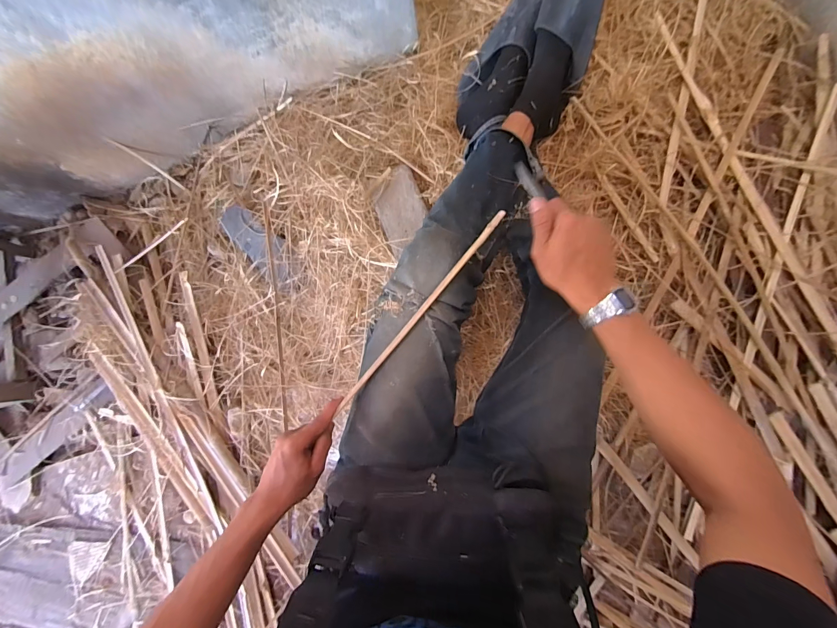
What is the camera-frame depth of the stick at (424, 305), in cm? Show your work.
Opposite edges: (504, 210), (334, 416)
Physical size parallel to the image plane: about 37.4 cm
Size in pixels = sqrt((504 - 334)^2 + (416 - 210)^2) = 267 px
Focal length: about 360 px
Depth = focal length * physical size / size in pixels = 360 * 37.4 / 267 = 50.4 cm
